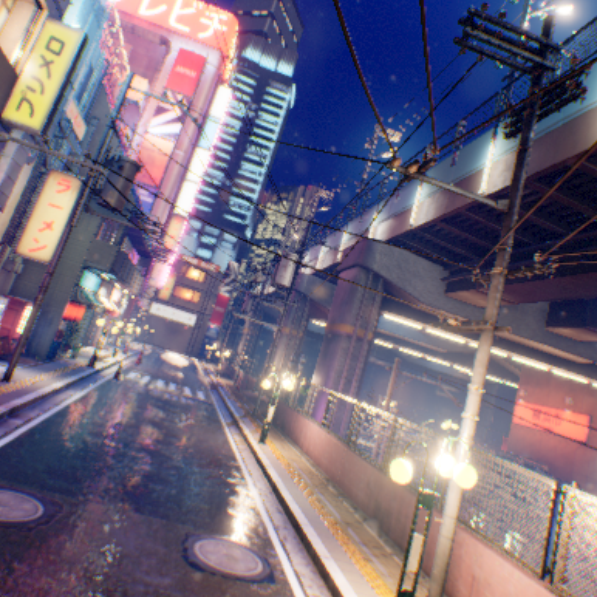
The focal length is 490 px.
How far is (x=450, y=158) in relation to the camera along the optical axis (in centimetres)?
1846

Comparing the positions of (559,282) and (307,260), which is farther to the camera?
(307,260)

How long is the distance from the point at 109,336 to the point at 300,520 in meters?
29.9

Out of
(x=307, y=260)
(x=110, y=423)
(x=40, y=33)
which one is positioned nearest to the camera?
(x=40, y=33)

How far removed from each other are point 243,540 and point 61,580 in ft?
11.2

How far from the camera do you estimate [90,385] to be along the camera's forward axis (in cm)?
1885

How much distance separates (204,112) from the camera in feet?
148

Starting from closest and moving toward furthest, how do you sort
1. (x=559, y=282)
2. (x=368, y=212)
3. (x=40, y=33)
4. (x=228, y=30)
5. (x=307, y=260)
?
(x=40, y=33) → (x=559, y=282) → (x=368, y=212) → (x=307, y=260) → (x=228, y=30)

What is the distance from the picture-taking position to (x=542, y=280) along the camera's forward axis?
56.8 ft

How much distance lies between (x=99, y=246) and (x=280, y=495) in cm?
1473

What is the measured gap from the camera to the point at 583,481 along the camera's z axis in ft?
97.8

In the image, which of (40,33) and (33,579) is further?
(40,33)

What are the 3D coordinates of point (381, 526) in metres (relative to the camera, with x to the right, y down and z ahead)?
(1.69, 4.62, 10.85)

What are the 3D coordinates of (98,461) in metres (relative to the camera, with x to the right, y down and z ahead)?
(-4.01, 3.17, 10.19)

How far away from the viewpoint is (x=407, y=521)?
9.93 metres

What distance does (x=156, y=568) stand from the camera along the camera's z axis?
21.9 feet

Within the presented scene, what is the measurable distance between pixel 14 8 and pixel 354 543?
12.7 metres

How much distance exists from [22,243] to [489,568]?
16.8 m

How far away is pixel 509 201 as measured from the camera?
8.22 m

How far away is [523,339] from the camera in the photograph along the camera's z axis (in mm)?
24617

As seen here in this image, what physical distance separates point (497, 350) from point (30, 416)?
22.0m

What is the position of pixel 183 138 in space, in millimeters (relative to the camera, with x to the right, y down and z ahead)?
(-10623, -14859, 43785)

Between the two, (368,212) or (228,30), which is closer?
(368,212)
